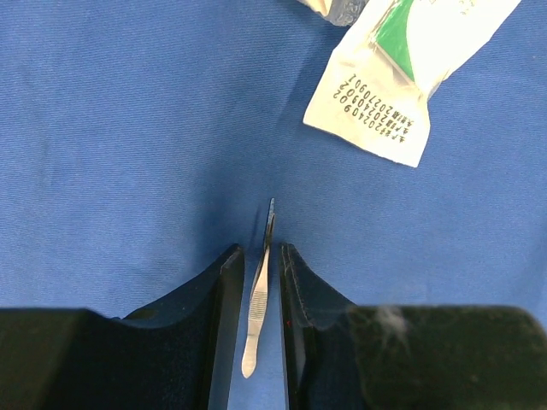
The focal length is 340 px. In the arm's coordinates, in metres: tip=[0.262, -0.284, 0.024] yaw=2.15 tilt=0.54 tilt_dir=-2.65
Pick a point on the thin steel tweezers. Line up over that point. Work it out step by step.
Thin steel tweezers: at (259, 292)
Where the gripper would land: (260, 251)
Offset right in the picture ≈ -0.002 m
Offset up in the picture ≈ -0.021 m
Picture right, in the arm's axes = (cos(yaw), sin(yaw)) = (cos(2.15), sin(2.15)) = (-0.547, 0.837)
Picture up, in the arm's axes = (-sin(yaw), cos(yaw)) = (-0.837, -0.547)
Move = offset right · picture right + offset up · picture up = -0.002 · (-0.547, 0.837) + (-0.021) · (-0.837, -0.547) = (0.019, 0.010) m
New position = tip + move = (0.262, -0.284) + (0.019, 0.010) = (0.281, -0.274) m
Distance to move = √(0.019² + 0.010²) = 0.021 m
Lined up to begin with (within 0.02 m)? 0.021 ≥ 0.02, so no
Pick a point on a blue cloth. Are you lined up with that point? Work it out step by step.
Blue cloth: at (152, 131)
Where the gripper would land: (260, 251)
Offset right in the picture ≈ -0.041 m
Offset up in the picture ≈ 0.053 m
Picture right, in the arm's axes = (cos(yaw), sin(yaw)) = (cos(2.15), sin(2.15)) = (-0.547, 0.837)
Picture up, in the arm's axes = (-sin(yaw), cos(yaw)) = (-0.837, -0.547)
Move = offset right · picture right + offset up · picture up = -0.041 · (-0.547, 0.837) + 0.053 · (-0.837, -0.547) = (-0.022, -0.063) m
New position = tip + move = (0.262, -0.284) + (-0.022, -0.063) = (0.240, -0.347) m
Distance to move = √((-0.022)² + (-0.063)²) = 0.067 m
Lined up (within 0.02 m)? 0.067 ≥ 0.02, so no
